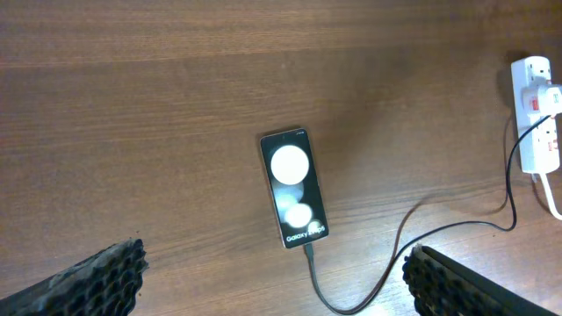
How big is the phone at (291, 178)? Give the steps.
Actual span ~ 16.3 cm
Endpoints: (282, 133), (306, 242)
Span in the image = sqrt((306 - 282)**2 + (242 - 133)**2) = 112 px
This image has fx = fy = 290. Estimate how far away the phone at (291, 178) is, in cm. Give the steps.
Depth = focal length * actual span / span in the image = 290 * 16.3 / 112 = 42.2 cm
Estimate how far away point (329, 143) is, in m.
0.432
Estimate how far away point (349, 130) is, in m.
0.441
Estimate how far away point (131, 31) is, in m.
0.370
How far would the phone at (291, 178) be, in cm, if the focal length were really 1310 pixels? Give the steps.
Depth = focal length * actual span / span in the image = 1310 * 16.3 / 112 = 190.7 cm
